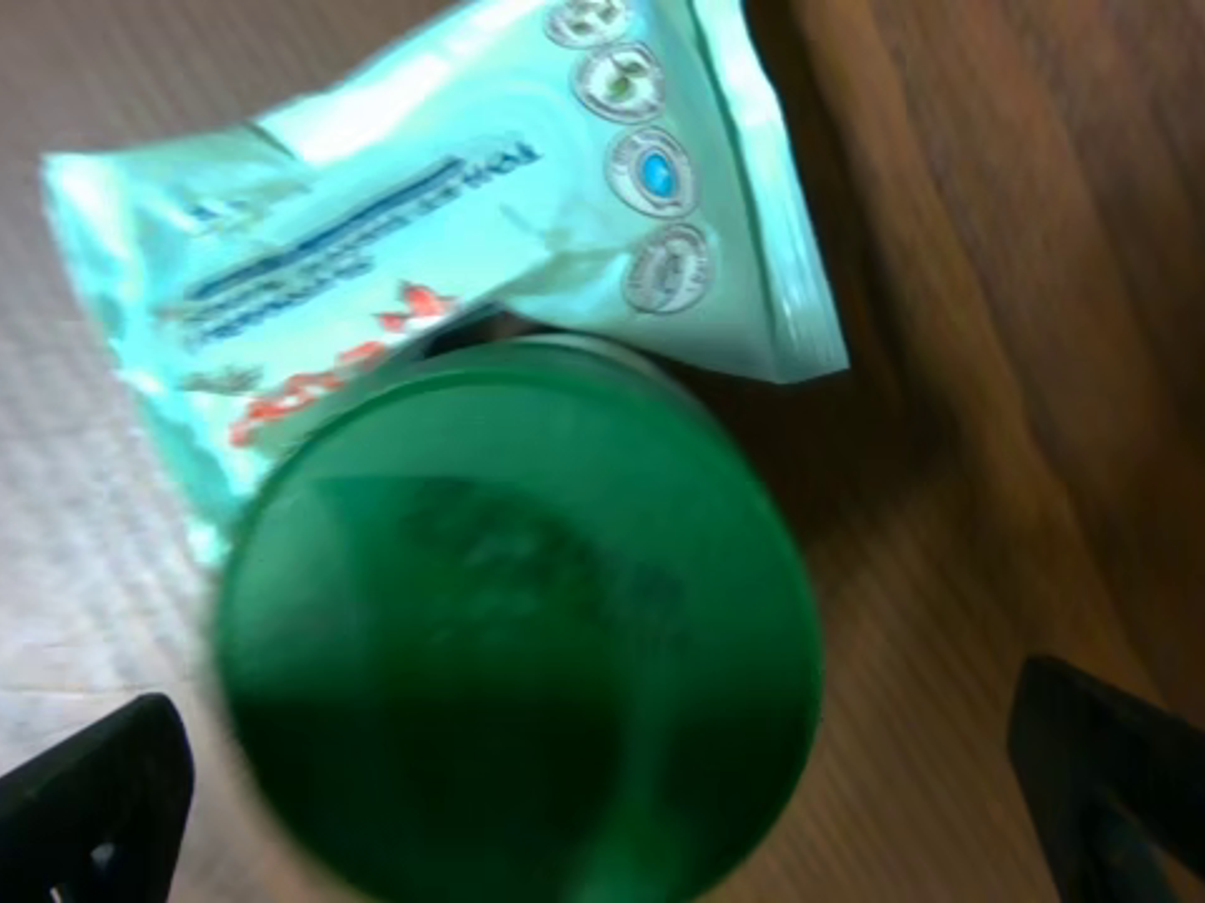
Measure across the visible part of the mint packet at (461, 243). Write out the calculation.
True span ≈ 12.0 cm
Endpoints: (113, 349), (788, 145)
Span in pixels = √((788 − 113)² + (349 − 145)²) = 705 px
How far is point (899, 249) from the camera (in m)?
0.157
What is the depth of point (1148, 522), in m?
0.163
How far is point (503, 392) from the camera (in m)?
0.080
